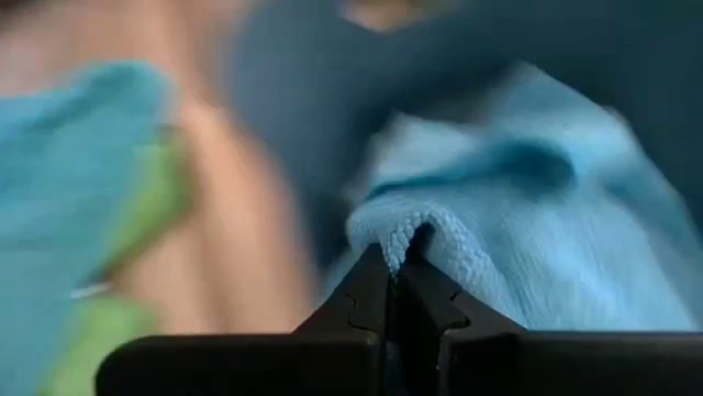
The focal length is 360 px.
For the spot at <36, 25> and the spot at <66, 295>, which is farther from the camera?
spot at <36, 25>
what is the distance from camera to the spot at <180, 74> minus the distance to the spot at <155, 276>
Give it in mm. Leave out the unit.
59
Is the spot at <37, 54> at less than 140 millimetres from the camera? Yes or no?
no
please estimate depth for the spot at <133, 156>
Give it in mm. Leave out the unit.
243
What's the distance from my viewpoint to the spot at <676, 377>? Give it in mm. Leave out the unit.
36
How far are the spot at <66, 295> and the spot at <36, 25> from each other? Give it in mm. Leave out the unit.
281
